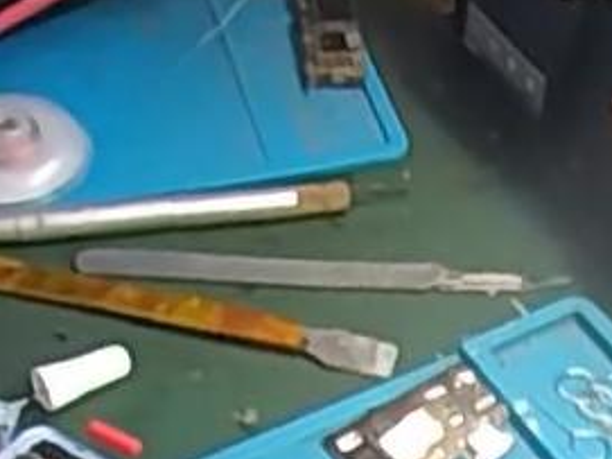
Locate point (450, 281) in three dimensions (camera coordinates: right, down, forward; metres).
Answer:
(0.039, 0.014, 0.394)

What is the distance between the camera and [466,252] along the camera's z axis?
0.401 metres

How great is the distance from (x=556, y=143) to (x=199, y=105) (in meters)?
0.110

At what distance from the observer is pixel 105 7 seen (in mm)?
475

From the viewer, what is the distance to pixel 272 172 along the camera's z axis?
41.9cm

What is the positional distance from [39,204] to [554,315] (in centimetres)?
14.3

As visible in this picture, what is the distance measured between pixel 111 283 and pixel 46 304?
17 millimetres

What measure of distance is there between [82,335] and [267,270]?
5.2 cm

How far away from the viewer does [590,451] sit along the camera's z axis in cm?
35.1

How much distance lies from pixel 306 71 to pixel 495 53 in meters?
0.069

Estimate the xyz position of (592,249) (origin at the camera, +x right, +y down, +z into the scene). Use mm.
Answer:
(80, 5, 399)

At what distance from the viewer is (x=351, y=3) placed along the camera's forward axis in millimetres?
477

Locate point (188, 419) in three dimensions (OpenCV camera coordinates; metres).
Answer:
(-0.029, 0.047, 0.364)

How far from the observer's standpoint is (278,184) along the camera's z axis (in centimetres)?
41.2

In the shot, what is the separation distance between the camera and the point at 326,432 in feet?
1.162

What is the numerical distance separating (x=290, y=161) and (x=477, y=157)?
0.181ft

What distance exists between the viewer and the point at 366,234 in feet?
1.341

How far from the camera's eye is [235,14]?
46.2 cm
